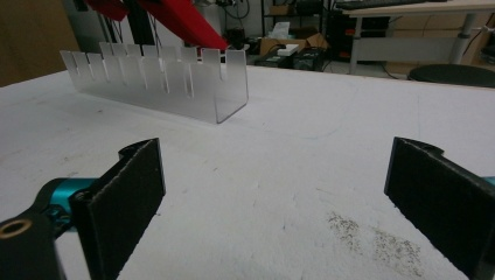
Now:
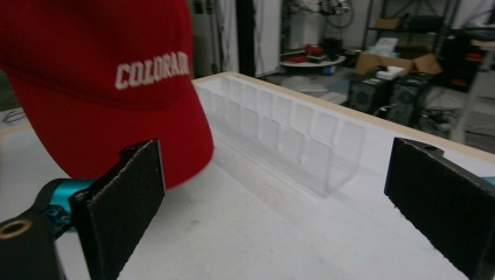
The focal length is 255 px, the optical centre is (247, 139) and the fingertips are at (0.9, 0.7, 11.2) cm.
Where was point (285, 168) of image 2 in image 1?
[177, 109]
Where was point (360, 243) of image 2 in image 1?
[253, 148]
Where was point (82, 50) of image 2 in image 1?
out of view
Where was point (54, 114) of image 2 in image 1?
out of view
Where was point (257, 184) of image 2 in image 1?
[148, 129]
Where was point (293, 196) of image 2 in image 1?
[187, 130]
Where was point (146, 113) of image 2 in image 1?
out of view
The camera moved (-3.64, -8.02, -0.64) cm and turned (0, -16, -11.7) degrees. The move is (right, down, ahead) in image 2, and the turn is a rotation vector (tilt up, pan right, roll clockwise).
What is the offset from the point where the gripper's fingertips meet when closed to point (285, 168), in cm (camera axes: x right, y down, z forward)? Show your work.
Same point in image 1: (177, 109)
Lens distortion: small
With the camera's turn undone = (177, 109) rotated by (0, 16, 11.7) degrees = (257, 104)
Disparity in y = 104 - 168 = -64 px
Pixels from centre = 104 - 139 = -35 px
Depth = (focal length × move down - pixels from centre × move ahead) / disparity = (255 × (-8.02) - (-35) × (-0.64)) / (-64) = (-2045.1 - 22.4) / (-64) = -2067.5 / (-64) = 32.3 cm
Right of the camera = (x - centre x) × depth / focal length = (285 - 247) × 32.3 / 255 = 4.8 cm
Down from the camera = (y - centre y) × depth / focal length = (168 - 139) × 32.3 / 255 = 3.7 cm
From the fingertips = (right, down, depth) - fingertips = (4.8, 3.7, 32.3) - (0.9, 0.7, 11.2) = (3.9, 3.0, 21.1) cm
Between the fingers? no
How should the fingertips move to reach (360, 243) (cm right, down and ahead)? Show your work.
Same point in image 1: (253, 148)
Lens distortion: small
With the camera's turn undone = (253, 148) rotated by (0, 16, 11.7) degrees = (324, 157)
Disparity in y = 157 - 243 = -86 px
Pixels from centre = 157 - 139 = 18 px
Depth = (focal length × move down - pixels from centre × move ahead) / disparity = (255 × (-8.02) - 18 × (-0.64)) / (-86) = (-2045.1 - (-11.52)) / (-86) = -2033.58 / (-86) = 23.6 cm
Right of the camera ≈ 10.6 cm
Down from the camera ≈ 9.8 cm
From the fingertips = (right, down, depth) - fingertips = (10.6, 9.8, 23.6) - (0.9, 0.7, 11.2) = (9.7, 9.1, 12.4) cm
Between the fingers? no
